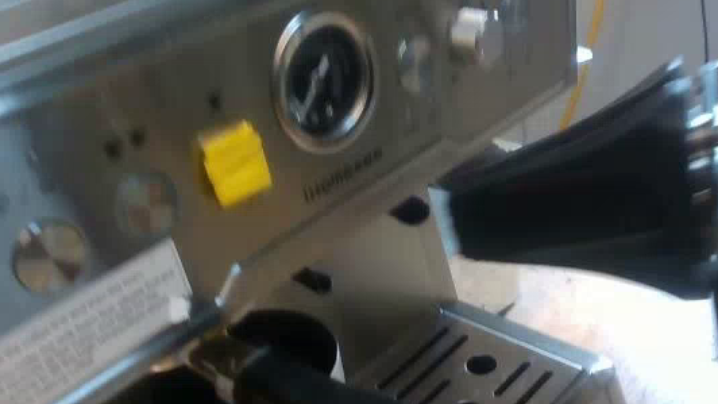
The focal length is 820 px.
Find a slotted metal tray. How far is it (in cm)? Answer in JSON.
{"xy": [525, 400], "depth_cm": 45.4}
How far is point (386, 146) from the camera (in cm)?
30.1
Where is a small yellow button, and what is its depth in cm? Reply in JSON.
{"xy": [235, 161], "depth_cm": 24.6}
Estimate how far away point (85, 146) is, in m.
0.21
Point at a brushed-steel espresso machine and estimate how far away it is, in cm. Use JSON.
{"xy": [228, 116], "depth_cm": 24.3}
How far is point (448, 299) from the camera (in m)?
0.54
